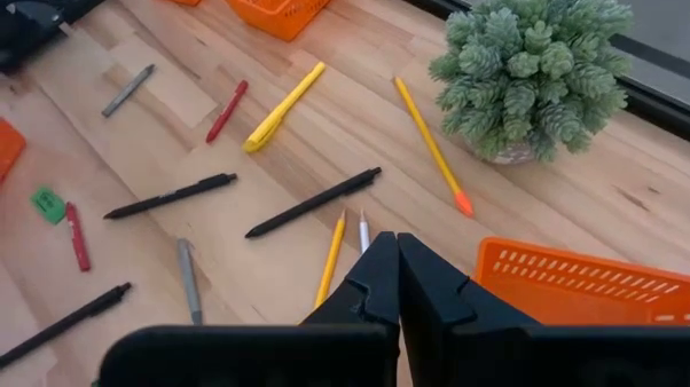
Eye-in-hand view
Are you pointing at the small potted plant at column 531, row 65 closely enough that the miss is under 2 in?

No

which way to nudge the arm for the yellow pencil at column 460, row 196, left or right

Right

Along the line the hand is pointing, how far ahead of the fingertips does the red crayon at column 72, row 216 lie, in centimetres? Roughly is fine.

Around 26 cm

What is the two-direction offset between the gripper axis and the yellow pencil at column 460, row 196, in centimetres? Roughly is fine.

Right by 8 cm, down by 8 cm

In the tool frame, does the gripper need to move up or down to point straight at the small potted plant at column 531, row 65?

Up

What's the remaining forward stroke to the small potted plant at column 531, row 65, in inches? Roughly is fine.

Around 6 in

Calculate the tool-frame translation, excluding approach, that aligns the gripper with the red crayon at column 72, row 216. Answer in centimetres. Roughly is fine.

Left by 32 cm, down by 12 cm

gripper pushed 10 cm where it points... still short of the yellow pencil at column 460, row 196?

Yes

